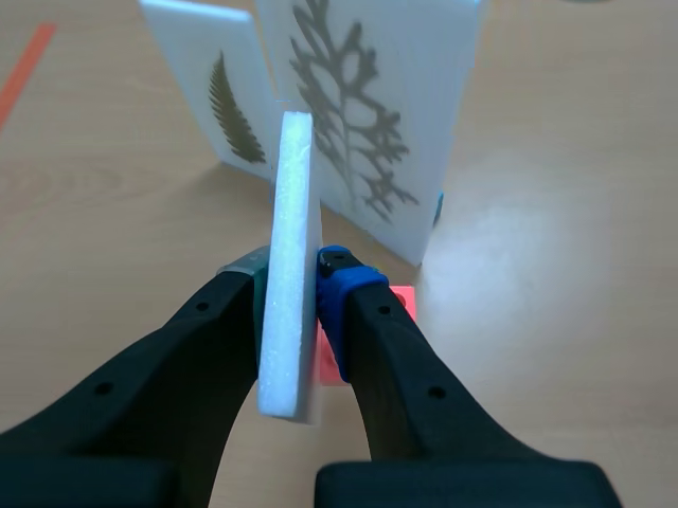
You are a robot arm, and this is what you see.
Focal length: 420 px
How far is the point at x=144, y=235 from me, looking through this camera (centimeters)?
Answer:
26.1 centimetres
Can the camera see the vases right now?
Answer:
no
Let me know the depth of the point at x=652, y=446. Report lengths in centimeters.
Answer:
18.0 centimetres
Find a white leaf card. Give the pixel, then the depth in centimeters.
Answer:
x=289, y=189, 9.4 centimetres
